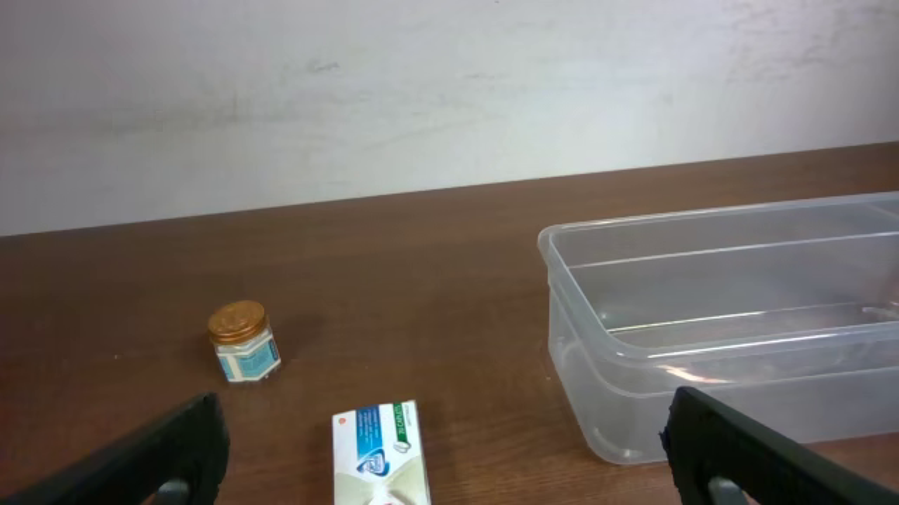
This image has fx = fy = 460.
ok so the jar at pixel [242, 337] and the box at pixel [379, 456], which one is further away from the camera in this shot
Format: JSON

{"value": "jar"}

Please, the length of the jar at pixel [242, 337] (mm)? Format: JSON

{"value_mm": 60}

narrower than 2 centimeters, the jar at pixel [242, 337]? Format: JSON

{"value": false}

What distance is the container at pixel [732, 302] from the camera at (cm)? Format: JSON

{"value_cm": 34.7}

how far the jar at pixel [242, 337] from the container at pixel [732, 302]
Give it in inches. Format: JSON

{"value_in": 14.3}

